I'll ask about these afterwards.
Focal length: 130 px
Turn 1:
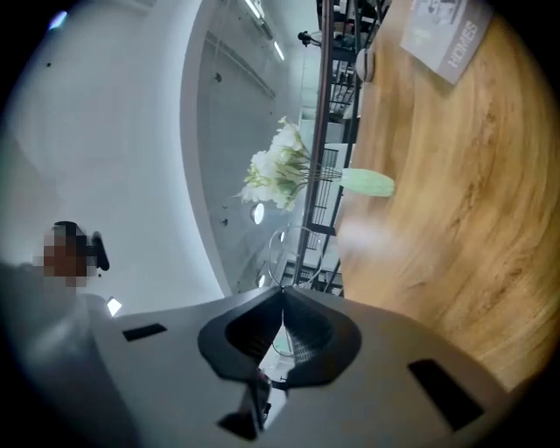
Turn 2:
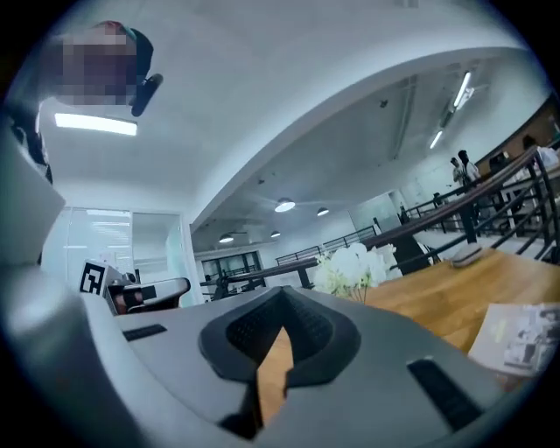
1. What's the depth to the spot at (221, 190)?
1.719 m
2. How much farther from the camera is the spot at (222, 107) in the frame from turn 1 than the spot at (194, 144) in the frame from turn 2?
0.369 m
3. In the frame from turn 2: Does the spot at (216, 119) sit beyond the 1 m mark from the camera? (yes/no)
yes
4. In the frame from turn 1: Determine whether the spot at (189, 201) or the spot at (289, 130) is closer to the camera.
the spot at (289, 130)
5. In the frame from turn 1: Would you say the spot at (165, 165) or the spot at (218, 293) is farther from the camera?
the spot at (218, 293)
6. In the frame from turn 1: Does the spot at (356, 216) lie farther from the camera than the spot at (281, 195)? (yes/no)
yes
